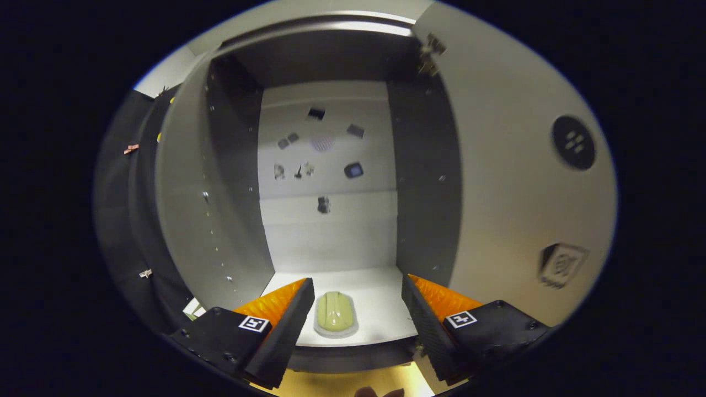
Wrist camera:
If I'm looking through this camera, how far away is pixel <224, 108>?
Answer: The depth at pixel <224, 108> is 22.0 cm.
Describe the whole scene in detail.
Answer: A wide-angle view looks into an open cabinet-like space with dark grey sides and a pale back panel that has small dark fittings on it. A rounded, pale yellow-green object rests on the white surface at the bottom, with black and orange gripper parts reaching in from the lower edge. A pale panel on the right carries a round black piece, and dark material is visible on the far left.
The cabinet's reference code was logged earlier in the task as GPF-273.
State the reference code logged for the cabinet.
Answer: The cabinet's logged reference code is GPF-273.
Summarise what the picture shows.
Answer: A gripper faces an open cabinet-like space with a pale yellow-green object resting on its white bottom surface.
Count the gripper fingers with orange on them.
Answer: There are two gripper fingers with orange on them.
